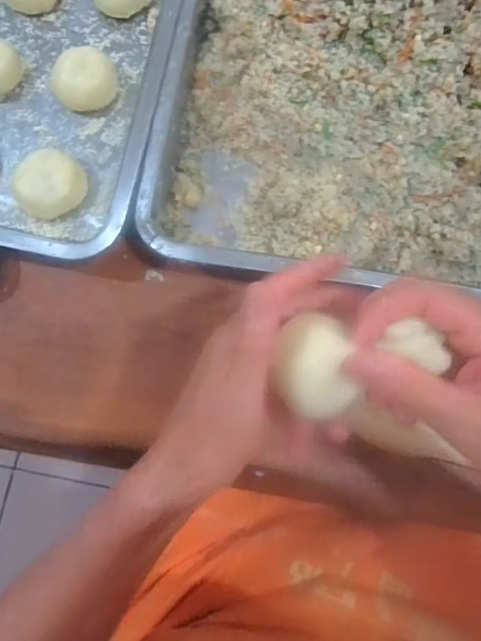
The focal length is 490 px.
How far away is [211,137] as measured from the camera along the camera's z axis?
0.408 m

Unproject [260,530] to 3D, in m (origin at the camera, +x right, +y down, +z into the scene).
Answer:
(0.019, 0.189, 0.482)

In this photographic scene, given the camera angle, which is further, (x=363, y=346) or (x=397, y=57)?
(x=397, y=57)

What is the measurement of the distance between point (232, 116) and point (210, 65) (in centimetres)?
4.9

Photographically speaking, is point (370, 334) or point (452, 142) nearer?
point (370, 334)

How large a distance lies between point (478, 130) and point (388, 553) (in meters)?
0.387

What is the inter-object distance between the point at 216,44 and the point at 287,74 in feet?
0.245

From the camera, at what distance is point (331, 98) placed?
361 mm

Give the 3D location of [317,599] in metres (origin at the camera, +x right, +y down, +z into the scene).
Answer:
(0.065, 0.229, 0.444)

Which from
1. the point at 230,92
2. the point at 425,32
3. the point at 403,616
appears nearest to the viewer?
the point at 425,32

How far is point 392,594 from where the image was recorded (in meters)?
0.478

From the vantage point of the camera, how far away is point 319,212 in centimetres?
36.9

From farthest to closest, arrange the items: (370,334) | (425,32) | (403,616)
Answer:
(403,616), (425,32), (370,334)

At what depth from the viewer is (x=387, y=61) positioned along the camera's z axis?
336 mm

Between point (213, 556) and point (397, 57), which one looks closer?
point (397, 57)

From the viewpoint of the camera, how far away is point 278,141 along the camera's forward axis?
0.388m

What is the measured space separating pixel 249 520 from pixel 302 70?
0.403 m

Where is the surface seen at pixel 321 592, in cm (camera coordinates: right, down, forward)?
(6.9, 22.5, 44.8)

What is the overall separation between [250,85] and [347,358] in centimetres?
26.4

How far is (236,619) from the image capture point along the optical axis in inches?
17.04

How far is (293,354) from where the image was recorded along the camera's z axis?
227 mm

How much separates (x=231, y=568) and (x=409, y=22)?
0.465m

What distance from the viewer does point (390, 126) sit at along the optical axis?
34.4 cm
